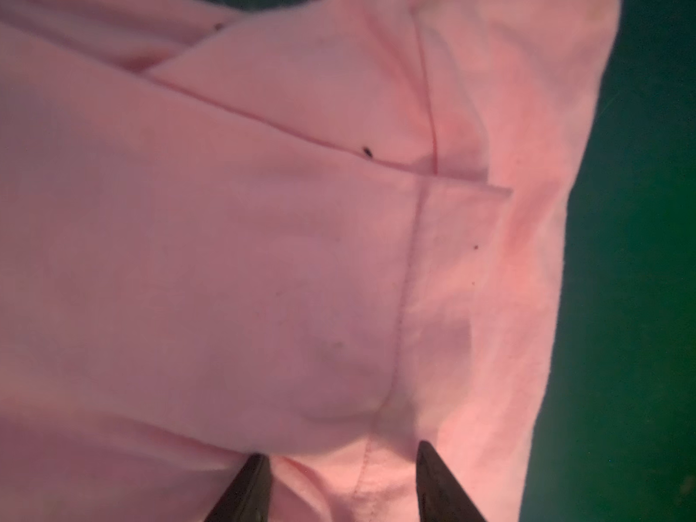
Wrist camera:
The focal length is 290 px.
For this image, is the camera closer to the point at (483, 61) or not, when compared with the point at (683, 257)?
Yep
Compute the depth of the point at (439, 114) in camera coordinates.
About 3.3 inches
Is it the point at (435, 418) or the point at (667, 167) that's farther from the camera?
The point at (667, 167)
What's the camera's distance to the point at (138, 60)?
About 2.9 inches
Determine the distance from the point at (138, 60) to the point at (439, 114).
About 3.1 inches
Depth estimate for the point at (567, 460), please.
About 5.8 inches
